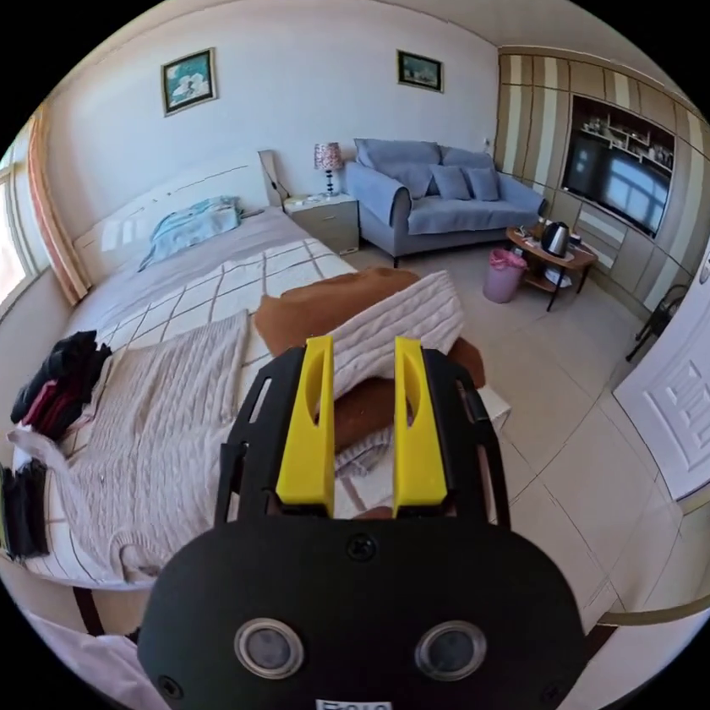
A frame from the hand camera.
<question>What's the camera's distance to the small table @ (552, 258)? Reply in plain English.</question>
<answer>The distance from the camera to the small table @ (552, 258) is 1192 millimetres.</answer>
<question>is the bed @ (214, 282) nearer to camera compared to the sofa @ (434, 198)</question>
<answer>yes</answer>
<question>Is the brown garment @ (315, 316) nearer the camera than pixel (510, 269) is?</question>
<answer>yes</answer>
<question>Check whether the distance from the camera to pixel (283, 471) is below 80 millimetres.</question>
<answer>yes</answer>
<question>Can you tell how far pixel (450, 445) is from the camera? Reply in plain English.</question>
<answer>In this image, the depth of pixel (450, 445) is roughly 68 millimetres.</answer>
